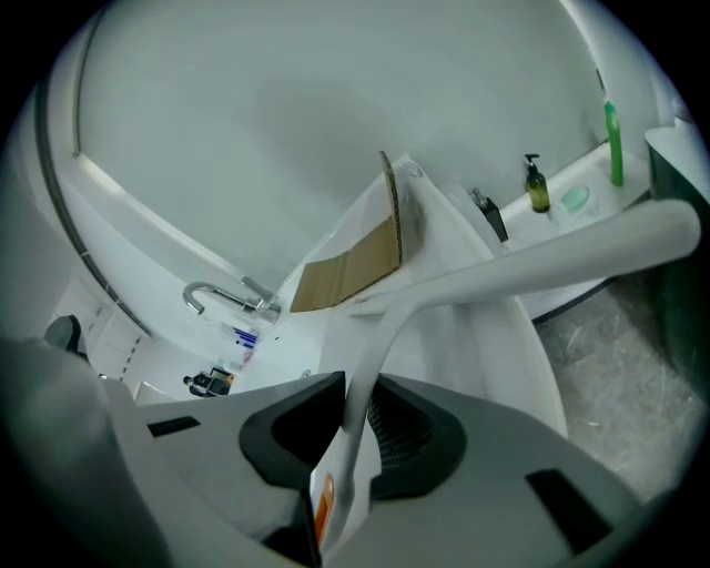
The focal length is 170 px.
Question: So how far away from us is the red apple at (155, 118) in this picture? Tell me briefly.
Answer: There isn't a red apple in this view.

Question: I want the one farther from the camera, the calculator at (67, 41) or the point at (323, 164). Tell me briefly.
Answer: I can't spot any calculator.

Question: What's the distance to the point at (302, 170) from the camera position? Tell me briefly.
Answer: Looking through the camera, the point at (302, 170) is about 14.9 inches away.

